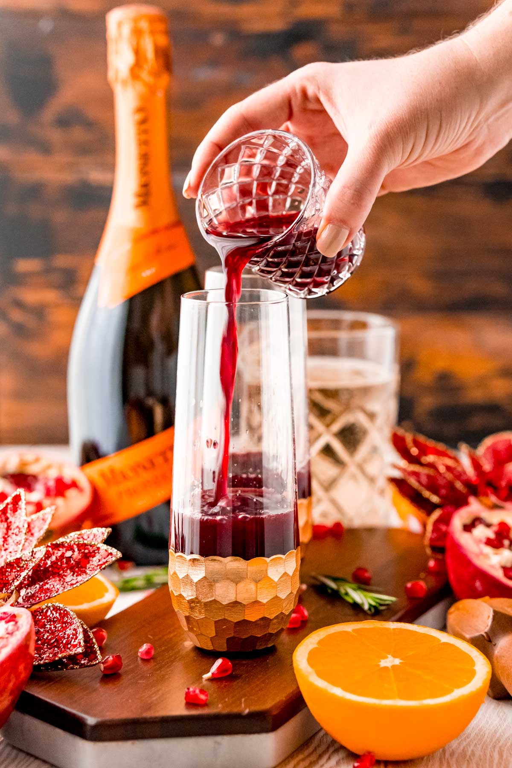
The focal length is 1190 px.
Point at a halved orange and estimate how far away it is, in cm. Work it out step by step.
Location: (390, 686)
Opposite edges: (295, 672), (484, 698)
Size in pixels = √((484 - 295)² + (698 - 672)²) = 191 px
Physical size ≈ 7.2 cm
Distance = focal length × physical size / size in pixels = 1190 × 7.2 / 191 = 44.9 cm
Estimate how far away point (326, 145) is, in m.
0.623
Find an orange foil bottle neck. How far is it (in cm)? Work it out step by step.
Location: (140, 162)
Opposite edges: (140, 5), (140, 291)
Size in pixels = 291 - 5 = 286 px
Physical size ≈ 15.9 cm
Distance = focal length × physical size / size in pixels = 1190 × 15.9 / 286 = 66.2 cm
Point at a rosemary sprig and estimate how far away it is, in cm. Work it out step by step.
Location: (355, 594)
Opposite edges: (313, 575), (387, 606)
Size in pixels = √((387 - 313)² + (606 - 575)²) = 80 px
Physical size ≈ 3.7 cm
Distance = focal length × physical size / size in pixels = 1190 × 3.7 / 80 = 55.0 cm
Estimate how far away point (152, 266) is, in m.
0.669
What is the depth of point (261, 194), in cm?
56.8
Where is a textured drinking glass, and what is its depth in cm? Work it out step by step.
Location: (261, 476)
Opposite edges: (233, 648), (242, 292)
Size in pixels = √((242 - 233)² + (648 - 292)²) = 356 px
Physical size ≈ 14.7 cm
Distance = focal length × physical size / size in pixels = 1190 × 14.7 / 356 = 49.1 cm
